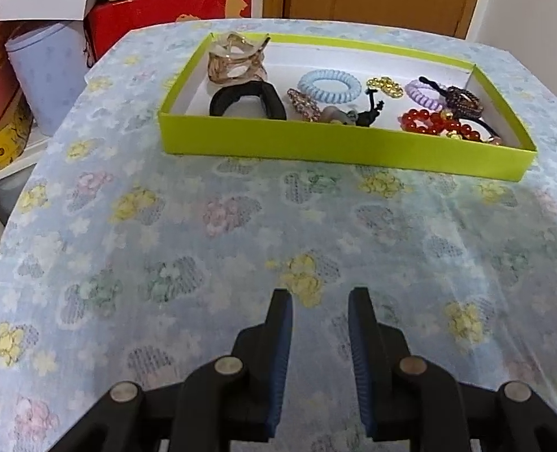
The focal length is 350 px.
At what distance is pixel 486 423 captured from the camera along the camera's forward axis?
5.8cm

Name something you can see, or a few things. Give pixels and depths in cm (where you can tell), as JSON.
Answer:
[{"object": "black band", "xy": [247, 101]}, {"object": "red box", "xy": [171, 5], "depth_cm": 65.0}, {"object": "tablecloth", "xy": [267, 228], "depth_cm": 19.5}, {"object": "lilac coil tie", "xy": [423, 91]}, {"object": "lime-green box", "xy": [340, 146], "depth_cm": 21.8}, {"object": "red bead bracelet", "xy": [436, 124]}]

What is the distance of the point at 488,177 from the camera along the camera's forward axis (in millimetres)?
227

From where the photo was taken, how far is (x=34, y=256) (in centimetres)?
17.6

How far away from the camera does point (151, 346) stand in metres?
0.15

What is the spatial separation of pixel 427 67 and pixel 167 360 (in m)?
0.34

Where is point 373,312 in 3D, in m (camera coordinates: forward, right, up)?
(0.100, 0.028, -0.026)

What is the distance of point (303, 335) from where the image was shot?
0.16m

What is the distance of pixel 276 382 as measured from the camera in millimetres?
80

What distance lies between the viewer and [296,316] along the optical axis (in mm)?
163

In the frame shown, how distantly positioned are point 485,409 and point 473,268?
0.452 feet

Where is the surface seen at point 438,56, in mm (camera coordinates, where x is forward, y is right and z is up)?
(297, 160, 174)

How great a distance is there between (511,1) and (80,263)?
1.59 meters

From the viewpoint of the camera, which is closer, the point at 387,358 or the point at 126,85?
the point at 387,358

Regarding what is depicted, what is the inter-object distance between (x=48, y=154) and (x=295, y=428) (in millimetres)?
261

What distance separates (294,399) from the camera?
5.43 inches

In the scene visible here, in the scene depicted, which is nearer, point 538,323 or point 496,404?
point 496,404

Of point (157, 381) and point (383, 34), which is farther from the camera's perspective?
point (383, 34)
